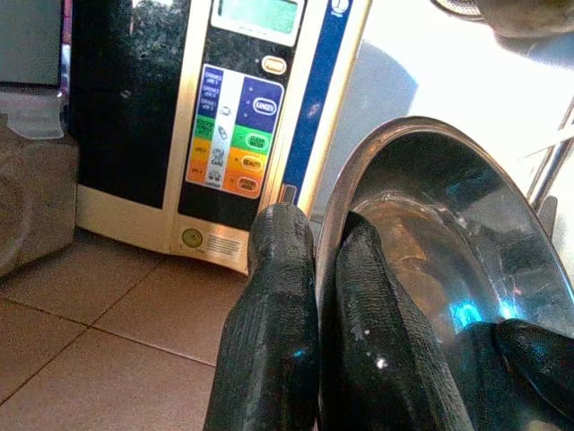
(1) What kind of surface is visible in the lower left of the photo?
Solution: The surface is covered in brownish tiles.
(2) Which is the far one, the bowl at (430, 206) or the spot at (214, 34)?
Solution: the spot at (214, 34)
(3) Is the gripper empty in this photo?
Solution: No, the gripper is not empty.
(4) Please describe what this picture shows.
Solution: Black gripper fingers hold the rim of a shiny metal bowl on a brownish tiled surface, in front of an appliance with a small display and a panel of coloured buttons.
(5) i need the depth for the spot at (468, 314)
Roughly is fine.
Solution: around 0.18 meters
